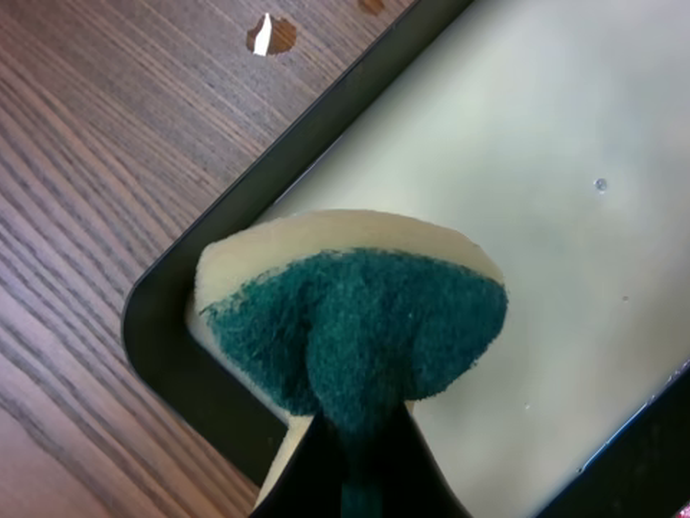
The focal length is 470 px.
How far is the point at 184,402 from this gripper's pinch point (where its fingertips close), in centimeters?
8.9

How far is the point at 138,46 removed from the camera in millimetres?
187

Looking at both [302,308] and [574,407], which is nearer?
[302,308]

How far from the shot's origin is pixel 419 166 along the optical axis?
7.33 inches

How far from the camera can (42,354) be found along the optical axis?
195 mm

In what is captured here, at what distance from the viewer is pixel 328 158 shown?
186 millimetres

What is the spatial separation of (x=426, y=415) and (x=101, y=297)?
0.465 ft

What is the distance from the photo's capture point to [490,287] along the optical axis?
0.281ft

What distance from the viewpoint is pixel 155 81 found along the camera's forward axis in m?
0.19

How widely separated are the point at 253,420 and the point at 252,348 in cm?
11.4

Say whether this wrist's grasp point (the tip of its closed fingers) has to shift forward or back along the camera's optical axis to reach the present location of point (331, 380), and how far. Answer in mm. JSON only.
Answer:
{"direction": "back", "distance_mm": 17}

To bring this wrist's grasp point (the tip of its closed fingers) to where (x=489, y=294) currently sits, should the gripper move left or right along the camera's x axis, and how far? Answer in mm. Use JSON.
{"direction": "right", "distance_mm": 23}

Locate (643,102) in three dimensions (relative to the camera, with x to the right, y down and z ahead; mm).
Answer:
(122, -64, 184)

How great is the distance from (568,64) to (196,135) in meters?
0.15

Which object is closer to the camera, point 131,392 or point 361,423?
point 361,423

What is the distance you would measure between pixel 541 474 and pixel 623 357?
0.198 ft

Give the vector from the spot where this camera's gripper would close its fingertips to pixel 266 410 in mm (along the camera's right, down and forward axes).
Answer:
(-35, 27, 95)

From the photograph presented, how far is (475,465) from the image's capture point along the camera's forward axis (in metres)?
0.19

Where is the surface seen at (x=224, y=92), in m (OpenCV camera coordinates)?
(-0.048, -0.066, 0.188)

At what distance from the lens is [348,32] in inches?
7.32

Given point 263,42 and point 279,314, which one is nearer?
point 279,314

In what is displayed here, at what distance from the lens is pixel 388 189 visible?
0.19 meters

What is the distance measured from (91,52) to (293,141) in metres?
0.10

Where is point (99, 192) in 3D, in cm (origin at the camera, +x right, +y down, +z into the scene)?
(-9.8, -2.7, 19.1)

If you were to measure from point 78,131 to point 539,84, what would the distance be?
186 millimetres
